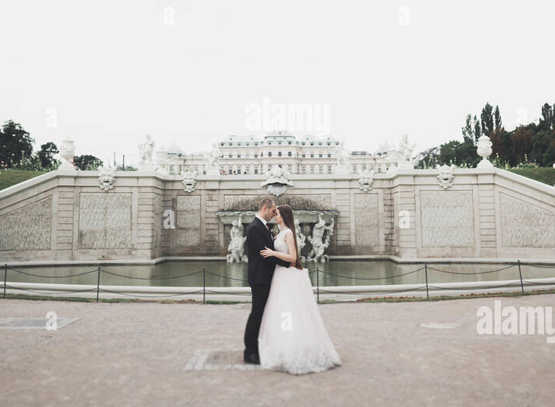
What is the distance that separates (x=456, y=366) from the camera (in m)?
7.65

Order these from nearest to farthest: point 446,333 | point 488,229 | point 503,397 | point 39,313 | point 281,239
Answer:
point 503,397, point 281,239, point 446,333, point 39,313, point 488,229

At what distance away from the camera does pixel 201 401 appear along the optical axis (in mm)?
6256

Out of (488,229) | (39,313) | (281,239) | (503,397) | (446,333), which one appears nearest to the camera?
(503,397)

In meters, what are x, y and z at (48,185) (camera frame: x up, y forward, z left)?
(0.92, 25.38, 11.23)

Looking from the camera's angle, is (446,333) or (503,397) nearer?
(503,397)

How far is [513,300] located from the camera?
1356 cm

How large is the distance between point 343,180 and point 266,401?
21.8 meters

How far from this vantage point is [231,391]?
21.7 feet

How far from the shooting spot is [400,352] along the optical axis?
8529mm

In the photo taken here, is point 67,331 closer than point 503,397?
No

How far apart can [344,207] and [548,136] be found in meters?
62.7

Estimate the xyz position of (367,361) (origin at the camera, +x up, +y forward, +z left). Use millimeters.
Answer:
(-2398, 8015, -1377)

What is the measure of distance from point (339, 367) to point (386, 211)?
20.3m

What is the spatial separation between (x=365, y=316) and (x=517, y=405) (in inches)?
237

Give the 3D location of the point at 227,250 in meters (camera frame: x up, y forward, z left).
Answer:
(-2.42, 27.06, 2.57)

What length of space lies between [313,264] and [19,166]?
65431 millimetres

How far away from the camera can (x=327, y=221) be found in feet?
85.7

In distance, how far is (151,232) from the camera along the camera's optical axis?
25762 mm

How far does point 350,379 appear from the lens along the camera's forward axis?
7.12 m

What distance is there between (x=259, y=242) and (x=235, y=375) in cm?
186

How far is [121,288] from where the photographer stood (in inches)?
601

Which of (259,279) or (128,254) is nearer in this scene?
(259,279)
